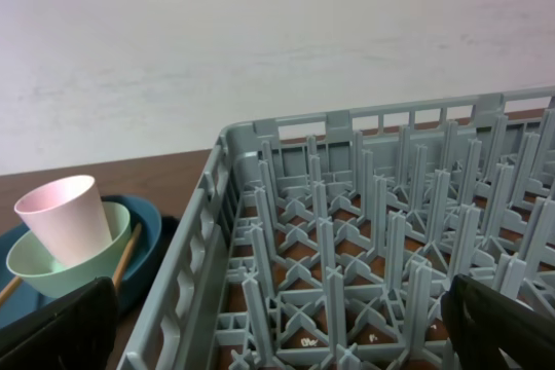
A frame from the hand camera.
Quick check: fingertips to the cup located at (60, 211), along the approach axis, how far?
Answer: ~0.200 m
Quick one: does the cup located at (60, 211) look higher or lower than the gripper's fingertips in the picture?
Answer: higher
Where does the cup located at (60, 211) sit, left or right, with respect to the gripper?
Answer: left
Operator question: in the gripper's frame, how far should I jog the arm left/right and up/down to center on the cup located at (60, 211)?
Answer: 0.205 m to the left, 0.082 m down
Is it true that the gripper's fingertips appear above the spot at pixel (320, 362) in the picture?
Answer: yes
